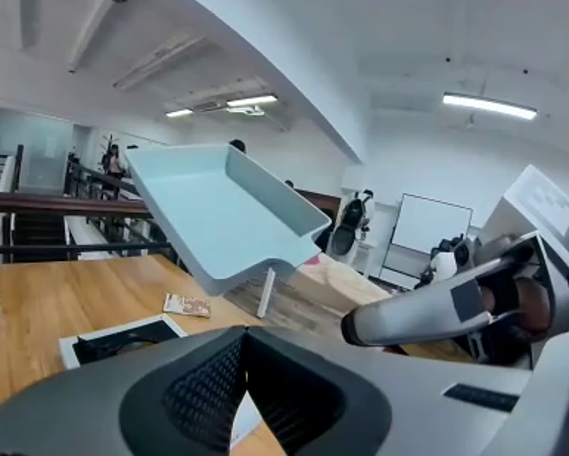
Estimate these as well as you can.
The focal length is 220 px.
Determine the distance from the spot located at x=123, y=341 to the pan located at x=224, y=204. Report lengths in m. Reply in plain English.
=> It's about 0.36 m.
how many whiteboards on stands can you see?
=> there's one whiteboard on a stand.
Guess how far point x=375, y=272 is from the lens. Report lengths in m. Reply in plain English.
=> I'd estimate 3.99 m.
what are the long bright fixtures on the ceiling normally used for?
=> lighting up the room
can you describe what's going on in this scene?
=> a gripper is over a wooden table in a bright white room, with a pale blue dustpan-like tray tilted up in front of it. another robot arm comes in from the right. there are railings and stairs on the left, and some people in the background.
